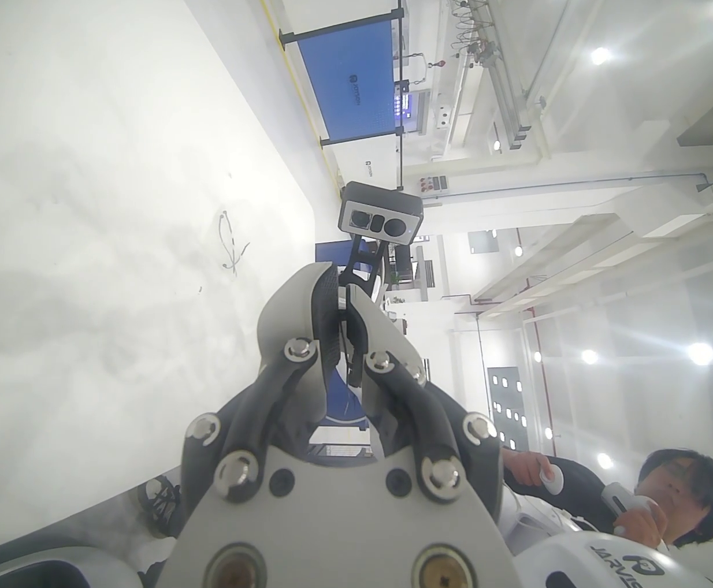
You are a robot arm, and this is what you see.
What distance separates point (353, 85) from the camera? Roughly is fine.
About 3.1 metres.
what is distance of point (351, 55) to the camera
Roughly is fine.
Somewhere near 2.7 metres.
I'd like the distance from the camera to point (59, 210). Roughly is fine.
I'd say 0.2 metres.
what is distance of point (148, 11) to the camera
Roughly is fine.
Its depth is about 0.3 metres.
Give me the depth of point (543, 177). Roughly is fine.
Point (543, 177) sits about 4.4 metres away.
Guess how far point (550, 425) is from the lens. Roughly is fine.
5.6 metres.
